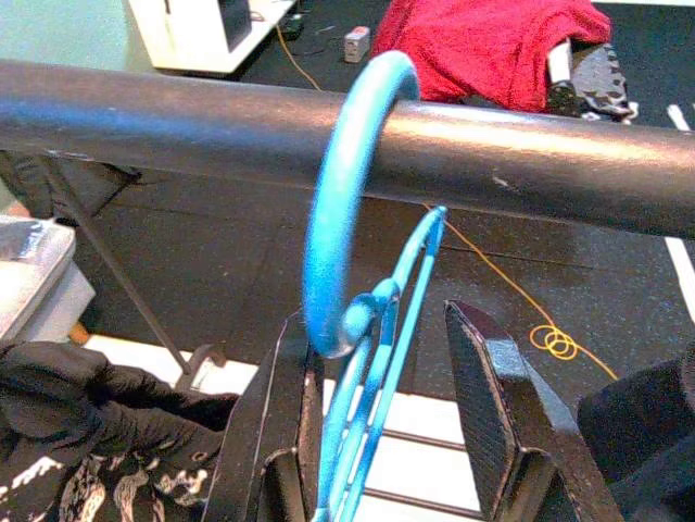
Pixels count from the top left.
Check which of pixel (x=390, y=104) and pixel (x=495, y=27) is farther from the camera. Pixel (x=495, y=27).
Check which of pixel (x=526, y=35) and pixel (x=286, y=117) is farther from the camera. Pixel (x=526, y=35).
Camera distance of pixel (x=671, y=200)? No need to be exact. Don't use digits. Three inches.
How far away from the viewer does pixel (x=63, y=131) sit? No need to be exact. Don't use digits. Four inches.
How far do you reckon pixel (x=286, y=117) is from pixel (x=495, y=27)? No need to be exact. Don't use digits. Forty-eight inches.
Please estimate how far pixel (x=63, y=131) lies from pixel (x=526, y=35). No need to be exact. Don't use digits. Forty-seven inches.
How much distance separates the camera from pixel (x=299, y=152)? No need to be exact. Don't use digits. Four inches.
